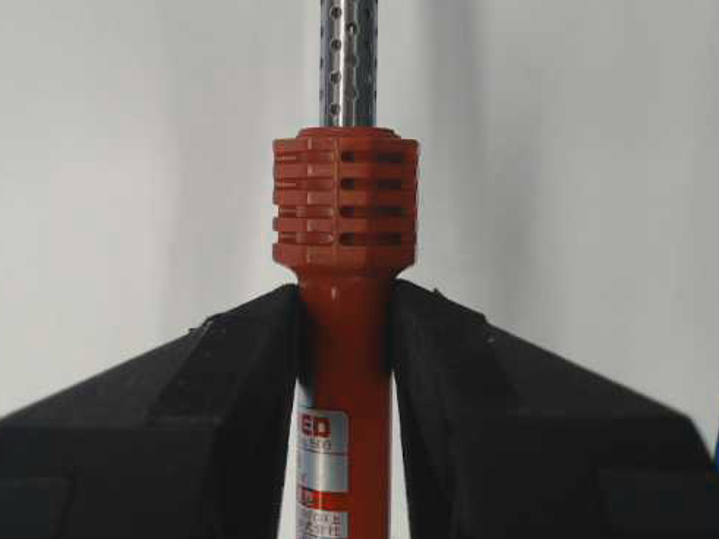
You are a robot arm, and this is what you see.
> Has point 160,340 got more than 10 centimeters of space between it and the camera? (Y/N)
Y.
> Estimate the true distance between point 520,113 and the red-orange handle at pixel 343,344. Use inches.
Just about 3.3 inches.
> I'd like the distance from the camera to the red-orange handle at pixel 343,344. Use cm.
The depth is 15.4 centimeters.
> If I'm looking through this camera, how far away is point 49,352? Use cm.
Approximately 21.3 centimeters.
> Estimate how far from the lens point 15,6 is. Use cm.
Roughly 19.0 centimeters from the viewpoint.
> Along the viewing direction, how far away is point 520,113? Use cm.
21.1 centimeters, roughly.
